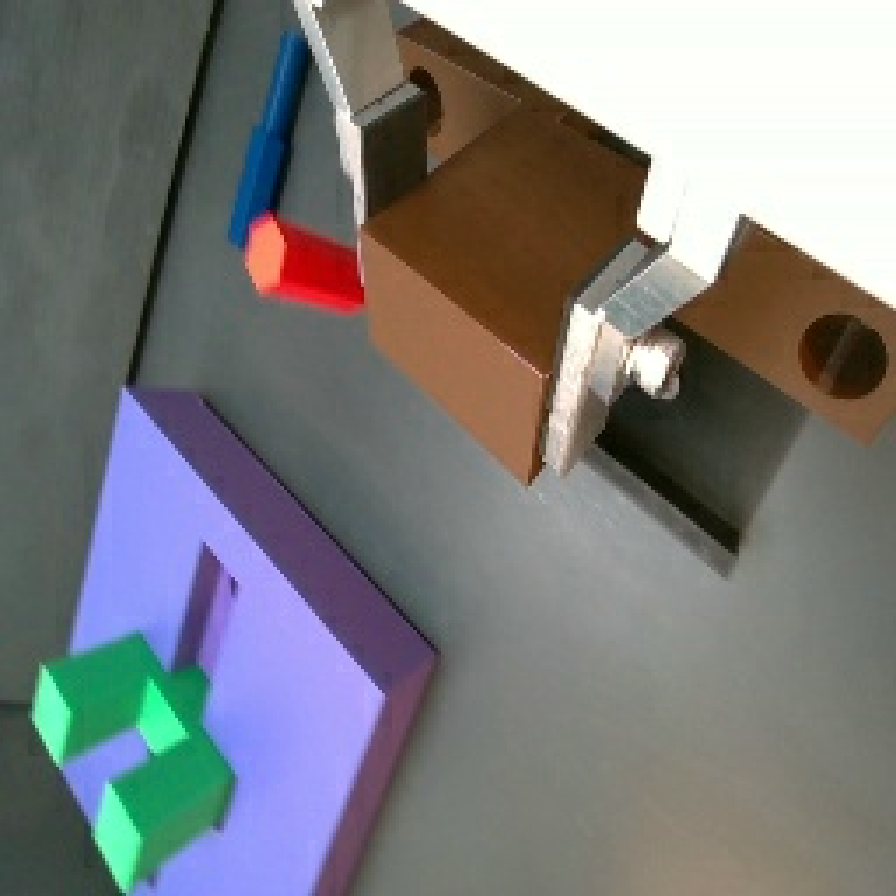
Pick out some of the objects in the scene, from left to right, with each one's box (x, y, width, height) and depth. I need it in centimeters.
- green U-shaped block: [32, 634, 202, 255]; 28.7 cm
- purple slotted block: [63, 388, 371, 508]; 27.2 cm
- red hexagonal peg: [245, 214, 119, 98]; 21.5 cm

